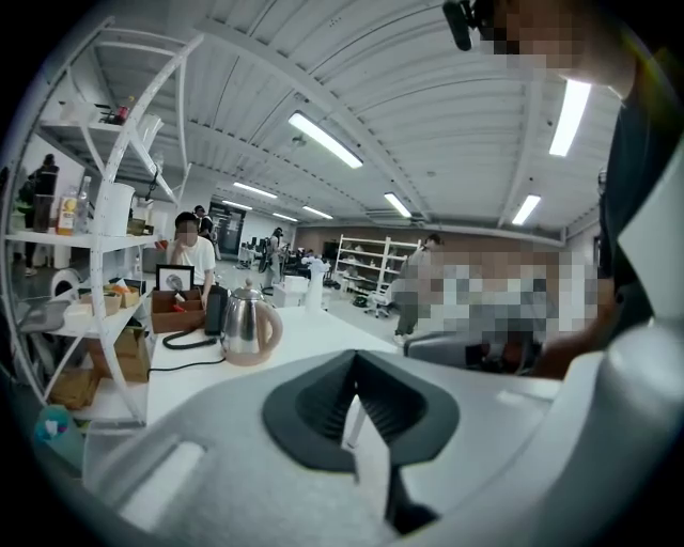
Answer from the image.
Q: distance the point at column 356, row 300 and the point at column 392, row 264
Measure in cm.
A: About 164.1cm.
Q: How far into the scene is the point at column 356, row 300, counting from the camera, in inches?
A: About 158.9in.
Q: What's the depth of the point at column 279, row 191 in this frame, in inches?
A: About 182.4in.
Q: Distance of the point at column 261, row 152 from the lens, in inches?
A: About 96.6in.
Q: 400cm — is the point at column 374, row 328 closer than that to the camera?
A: Yes.
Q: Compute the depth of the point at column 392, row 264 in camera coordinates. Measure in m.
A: About 4.753m.
